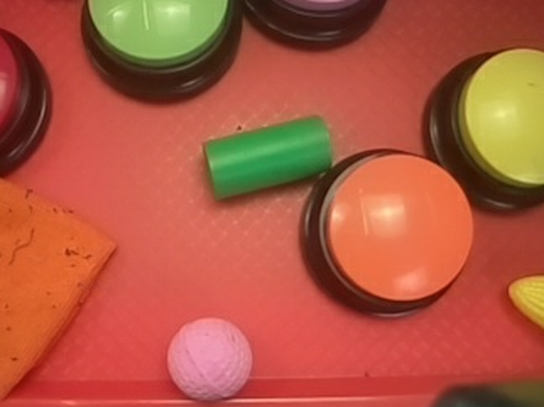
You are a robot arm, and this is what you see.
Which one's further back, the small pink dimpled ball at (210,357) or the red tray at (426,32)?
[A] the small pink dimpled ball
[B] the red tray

[B] the red tray

